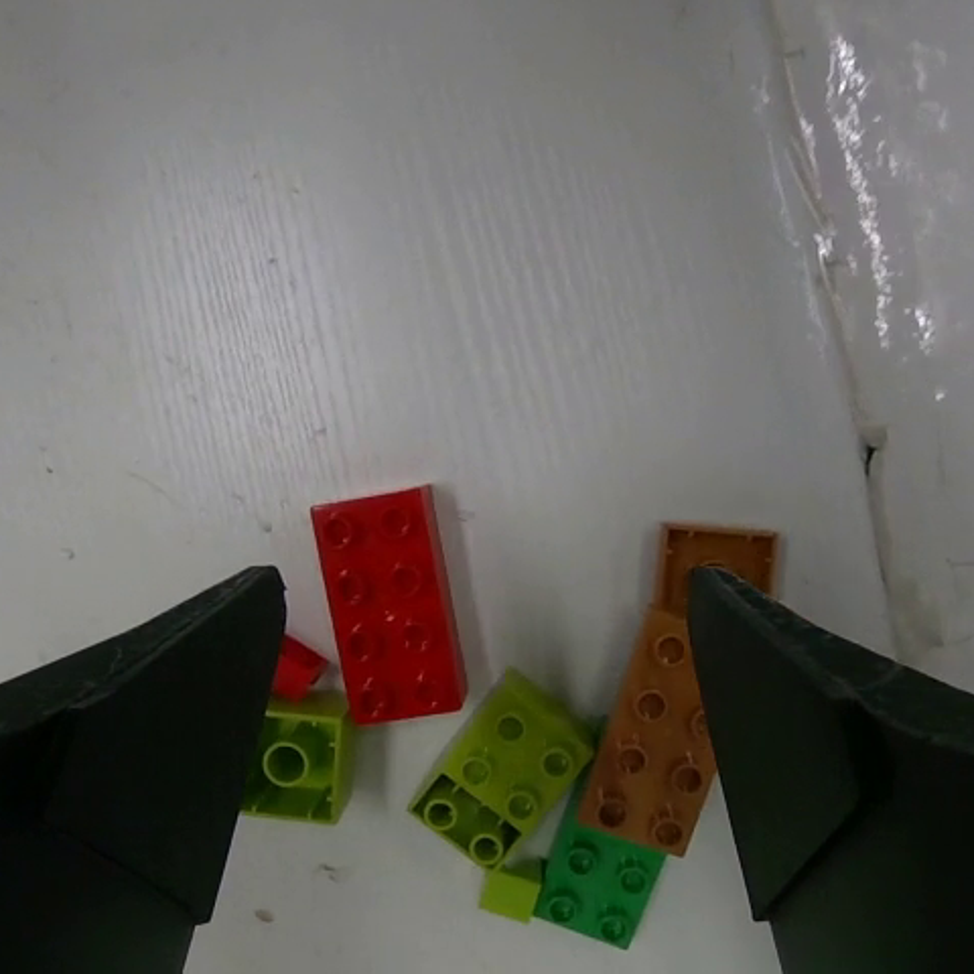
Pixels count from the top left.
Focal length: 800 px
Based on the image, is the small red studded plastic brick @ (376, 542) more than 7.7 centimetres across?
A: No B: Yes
A: No
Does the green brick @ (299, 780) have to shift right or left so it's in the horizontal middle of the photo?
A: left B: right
B: right
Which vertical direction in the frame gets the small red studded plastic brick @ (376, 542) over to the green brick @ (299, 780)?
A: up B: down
B: down
